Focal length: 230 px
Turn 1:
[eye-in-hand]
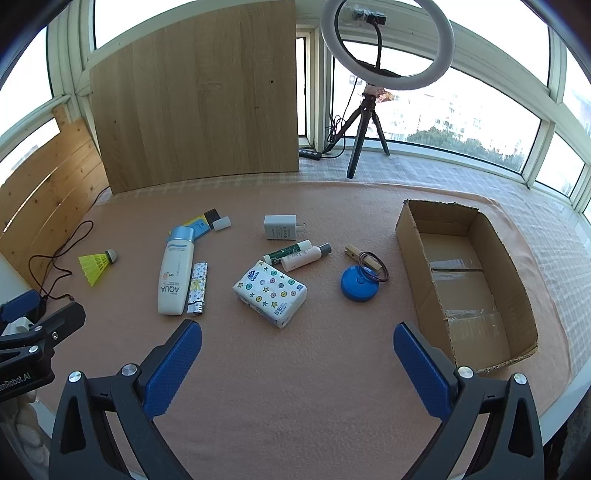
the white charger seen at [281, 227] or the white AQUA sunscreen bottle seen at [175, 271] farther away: The white charger
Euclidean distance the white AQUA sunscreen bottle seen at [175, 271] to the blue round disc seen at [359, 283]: 24.9 cm
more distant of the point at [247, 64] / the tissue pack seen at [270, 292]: The point at [247, 64]
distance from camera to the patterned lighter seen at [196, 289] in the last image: 28.5 cm
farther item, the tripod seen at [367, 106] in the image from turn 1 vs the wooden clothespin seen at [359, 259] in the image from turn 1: The tripod
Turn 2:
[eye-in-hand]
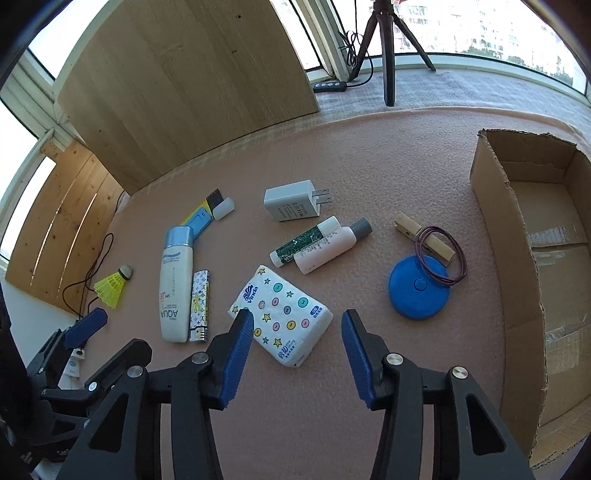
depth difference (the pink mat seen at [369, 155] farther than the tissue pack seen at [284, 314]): 6.8 cm
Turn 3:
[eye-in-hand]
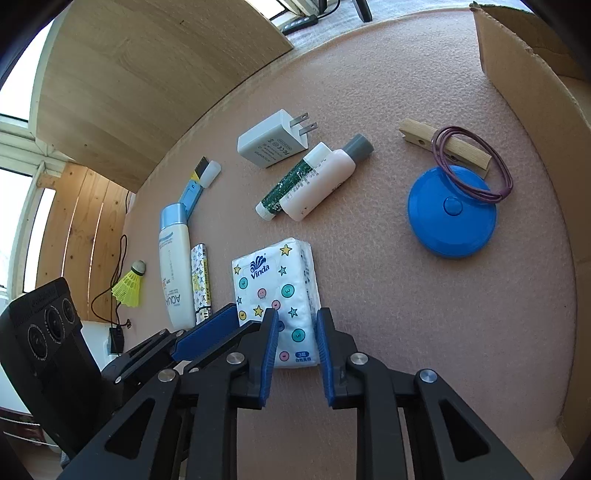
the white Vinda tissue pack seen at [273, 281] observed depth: 12.9 cm
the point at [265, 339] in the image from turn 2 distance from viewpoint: 16.5 cm
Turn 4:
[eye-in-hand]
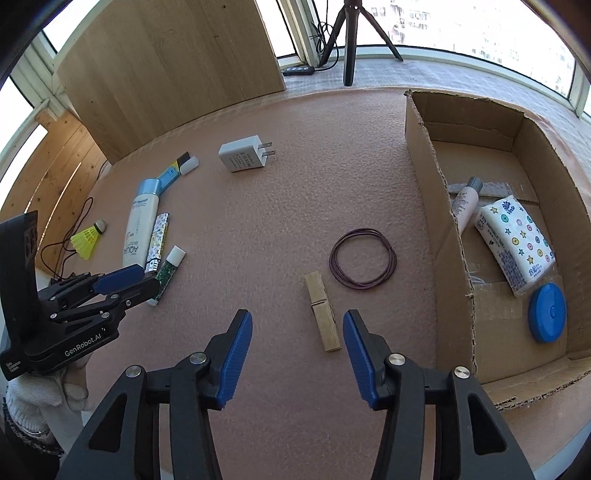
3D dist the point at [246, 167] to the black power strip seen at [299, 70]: 29.3 cm
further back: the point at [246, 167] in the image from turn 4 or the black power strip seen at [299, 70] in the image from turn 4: The black power strip seen at [299, 70] in the image from turn 4
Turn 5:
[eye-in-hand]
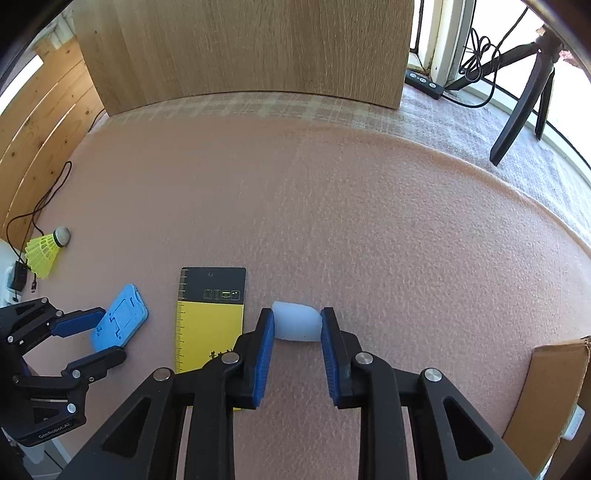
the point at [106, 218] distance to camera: 18.5 cm
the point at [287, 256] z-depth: 14.3 cm
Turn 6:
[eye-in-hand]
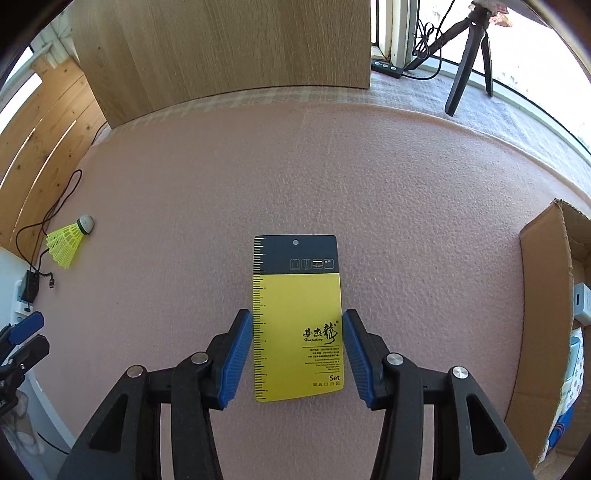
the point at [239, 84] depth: 26.2 cm
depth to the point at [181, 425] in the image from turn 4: 4.3 cm
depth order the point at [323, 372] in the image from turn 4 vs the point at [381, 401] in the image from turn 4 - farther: The point at [323, 372] in the image from turn 4
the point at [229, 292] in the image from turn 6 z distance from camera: 16.5 cm
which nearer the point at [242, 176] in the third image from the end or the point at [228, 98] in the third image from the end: The point at [242, 176] in the third image from the end
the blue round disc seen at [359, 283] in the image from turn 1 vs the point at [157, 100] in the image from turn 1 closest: The blue round disc seen at [359, 283] in the image from turn 1
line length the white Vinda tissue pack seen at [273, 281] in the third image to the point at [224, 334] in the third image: 5.6 cm
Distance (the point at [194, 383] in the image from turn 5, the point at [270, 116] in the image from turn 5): 22.3 cm
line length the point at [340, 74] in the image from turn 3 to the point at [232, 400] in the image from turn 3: 25.0 cm
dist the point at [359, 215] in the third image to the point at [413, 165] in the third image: 4.8 cm
